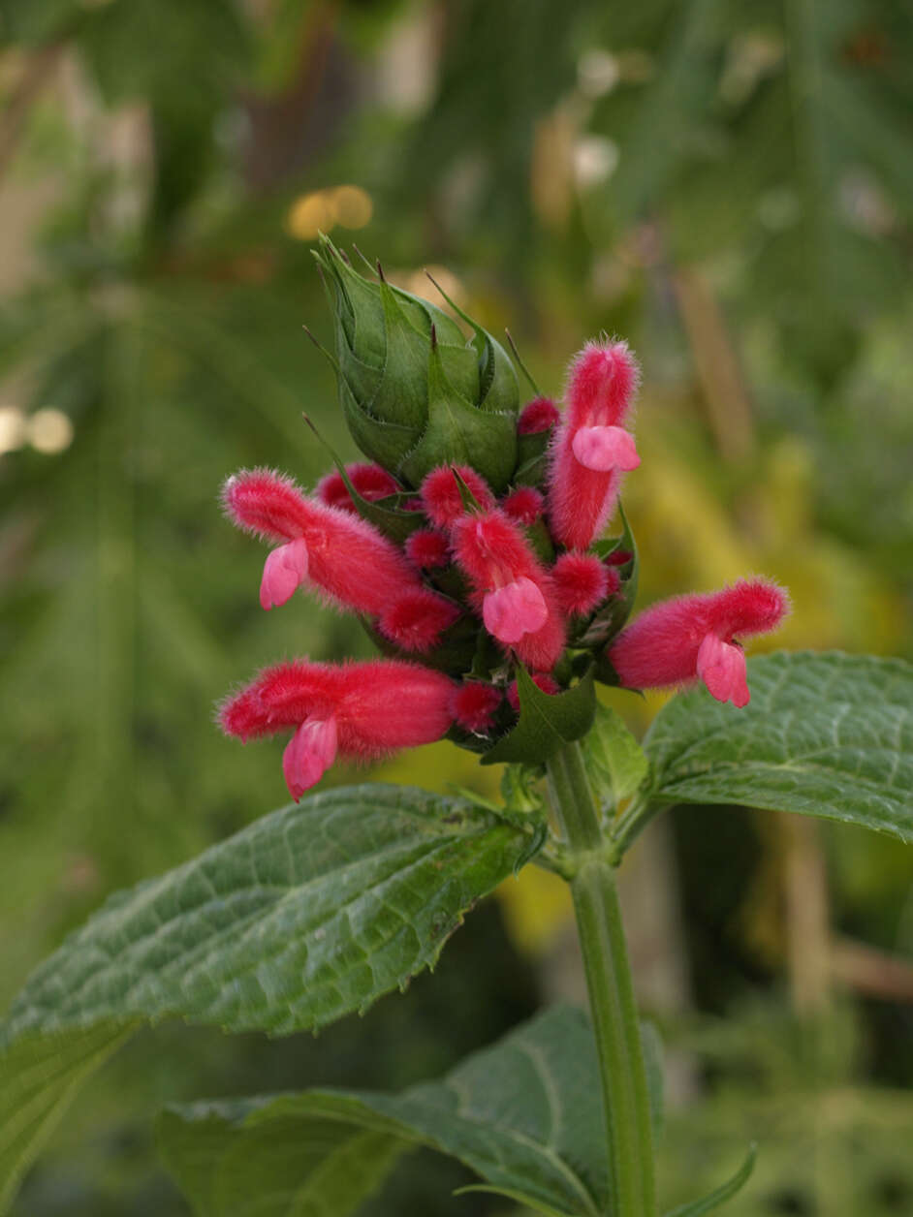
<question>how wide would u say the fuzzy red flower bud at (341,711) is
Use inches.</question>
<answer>about 0.5in</answer>
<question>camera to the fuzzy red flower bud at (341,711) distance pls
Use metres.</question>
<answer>about 0.246m</answer>
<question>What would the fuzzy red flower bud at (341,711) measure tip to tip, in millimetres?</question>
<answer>about 30mm</answer>
